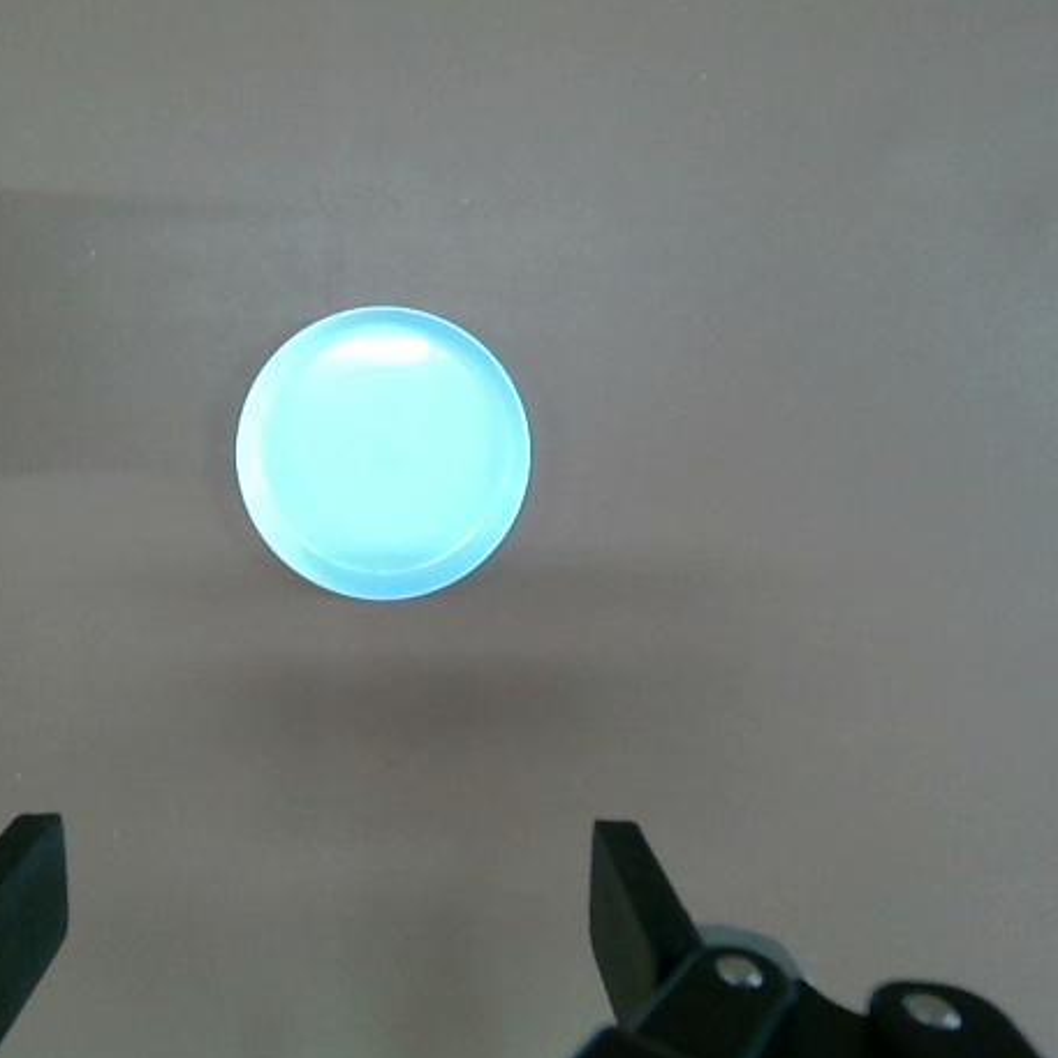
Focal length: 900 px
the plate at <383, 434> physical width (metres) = 0.184
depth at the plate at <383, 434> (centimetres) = 57.4
